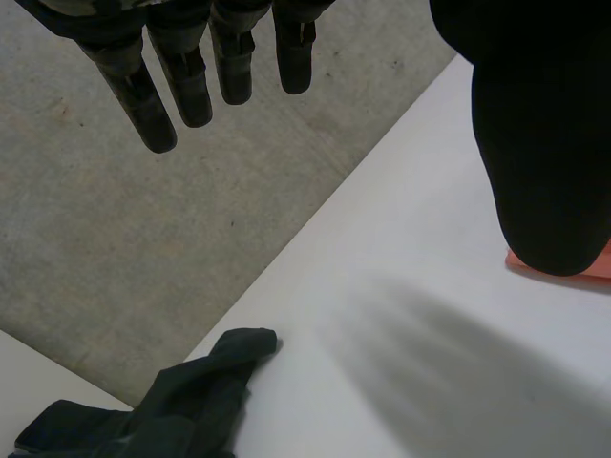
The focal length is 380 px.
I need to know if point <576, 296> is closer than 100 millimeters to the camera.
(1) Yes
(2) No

2

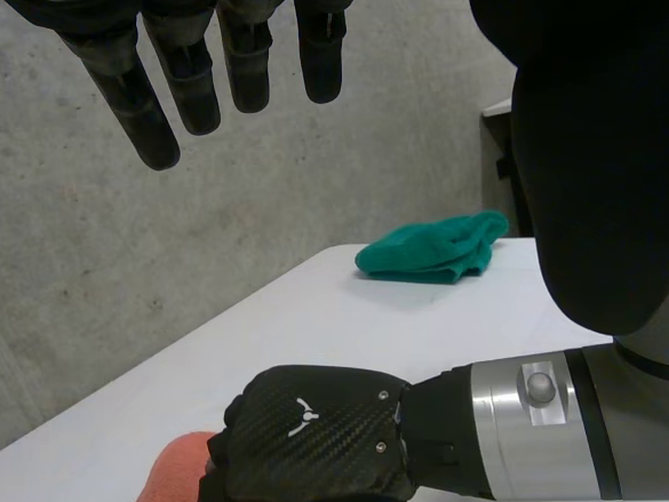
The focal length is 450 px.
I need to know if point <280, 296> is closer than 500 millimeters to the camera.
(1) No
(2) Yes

1

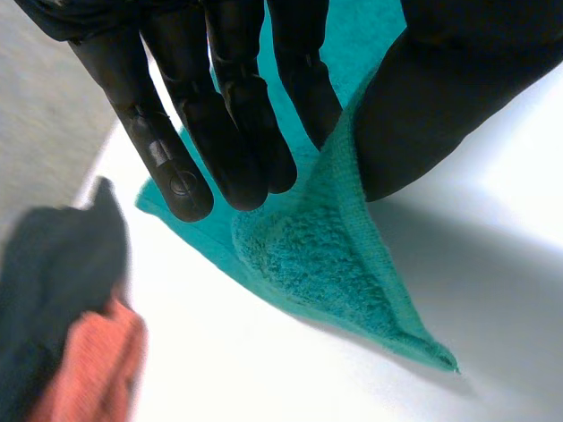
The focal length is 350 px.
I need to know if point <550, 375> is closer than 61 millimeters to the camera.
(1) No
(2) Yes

1

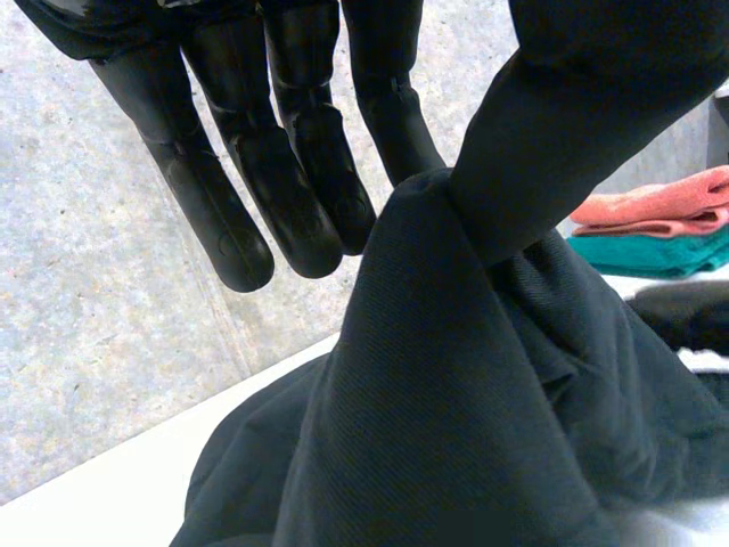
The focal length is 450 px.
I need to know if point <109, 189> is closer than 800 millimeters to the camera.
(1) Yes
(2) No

1

